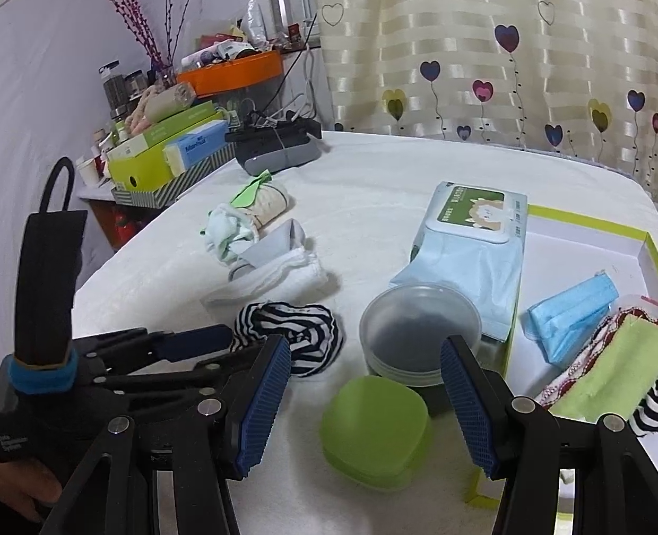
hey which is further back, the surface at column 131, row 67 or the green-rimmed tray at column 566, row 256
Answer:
surface at column 131, row 67
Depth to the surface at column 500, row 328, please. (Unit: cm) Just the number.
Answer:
18.8
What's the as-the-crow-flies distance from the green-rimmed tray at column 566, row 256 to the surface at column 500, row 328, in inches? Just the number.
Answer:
5.9
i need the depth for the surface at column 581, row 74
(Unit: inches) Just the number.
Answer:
16.9
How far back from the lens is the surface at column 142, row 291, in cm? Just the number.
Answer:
34.4
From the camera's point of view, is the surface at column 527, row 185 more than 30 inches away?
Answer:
No
